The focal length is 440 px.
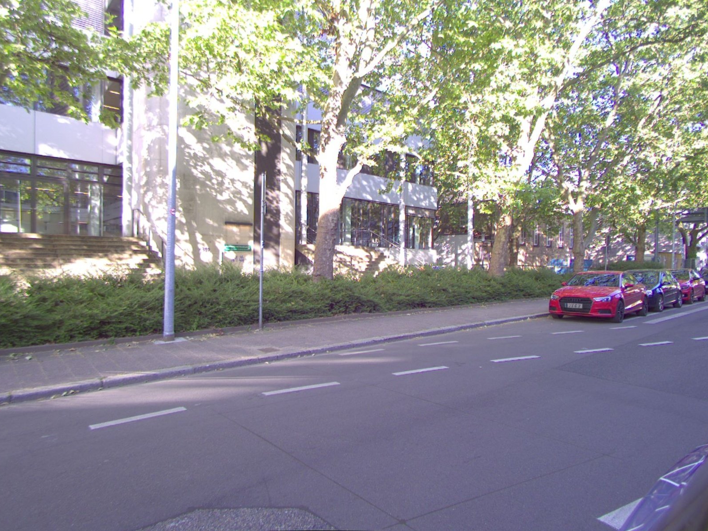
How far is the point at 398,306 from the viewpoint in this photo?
12.6 m

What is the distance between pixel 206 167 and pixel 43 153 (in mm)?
6844

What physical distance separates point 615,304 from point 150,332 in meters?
11.7

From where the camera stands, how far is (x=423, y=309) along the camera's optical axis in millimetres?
13240

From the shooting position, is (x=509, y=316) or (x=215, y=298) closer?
(x=215, y=298)

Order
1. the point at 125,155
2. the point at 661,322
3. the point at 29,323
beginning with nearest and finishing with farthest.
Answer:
the point at 29,323, the point at 661,322, the point at 125,155

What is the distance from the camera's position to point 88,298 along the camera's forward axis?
7.66m

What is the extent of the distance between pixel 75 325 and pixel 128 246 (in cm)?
879

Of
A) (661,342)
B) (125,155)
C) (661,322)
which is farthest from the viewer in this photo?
(125,155)

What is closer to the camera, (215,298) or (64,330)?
(64,330)

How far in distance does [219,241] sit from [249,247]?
1.36 metres

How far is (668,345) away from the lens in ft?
28.5

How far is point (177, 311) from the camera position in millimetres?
8392

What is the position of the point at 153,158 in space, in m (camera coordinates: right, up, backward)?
(-7.55, 3.87, -15.97)

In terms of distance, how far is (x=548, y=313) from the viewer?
47.3 feet

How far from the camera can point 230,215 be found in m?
17.5

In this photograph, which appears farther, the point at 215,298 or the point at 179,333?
the point at 215,298

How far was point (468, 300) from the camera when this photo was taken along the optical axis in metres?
15.2

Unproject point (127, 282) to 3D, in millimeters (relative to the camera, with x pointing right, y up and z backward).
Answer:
(-4727, -356, -8829)

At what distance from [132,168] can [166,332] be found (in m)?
11.7

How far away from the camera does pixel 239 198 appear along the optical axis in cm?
1776

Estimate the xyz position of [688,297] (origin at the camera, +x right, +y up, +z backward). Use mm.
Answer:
(13900, -1265, -19462)

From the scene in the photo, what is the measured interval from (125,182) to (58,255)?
151 inches
